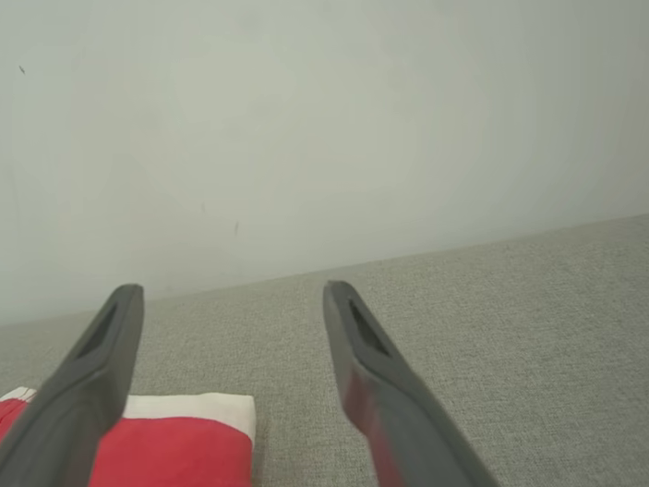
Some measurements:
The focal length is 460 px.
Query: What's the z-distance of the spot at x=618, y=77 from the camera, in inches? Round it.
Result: 19 in
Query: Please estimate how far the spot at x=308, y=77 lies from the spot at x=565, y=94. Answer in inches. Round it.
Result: 10 in
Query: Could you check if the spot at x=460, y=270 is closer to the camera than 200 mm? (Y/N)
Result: N
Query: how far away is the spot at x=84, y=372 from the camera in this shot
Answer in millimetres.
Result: 74 mm
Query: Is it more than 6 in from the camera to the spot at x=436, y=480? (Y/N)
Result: N
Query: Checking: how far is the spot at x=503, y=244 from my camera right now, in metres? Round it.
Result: 0.40 m
